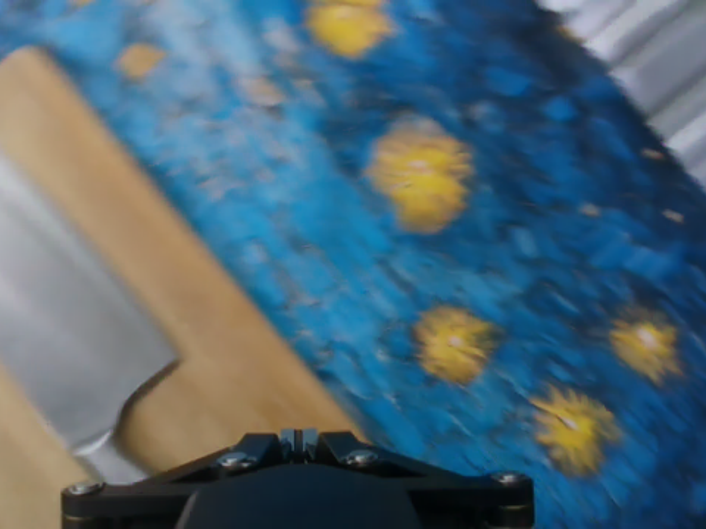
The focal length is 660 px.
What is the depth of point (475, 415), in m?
0.417
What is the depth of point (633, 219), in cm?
40.7
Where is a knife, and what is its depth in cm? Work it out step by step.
Location: (28, 318)
Edges: (1, 360), (102, 262)
Size in pixels = sqrt((102 - 1)^2 + (360 - 262)^2) = 141 px
Physical size: about 8.3 cm
Distance = focal length * physical size / size in pixels = 660 * 8.3 / 141 = 38.9 cm
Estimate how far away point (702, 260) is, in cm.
41.0
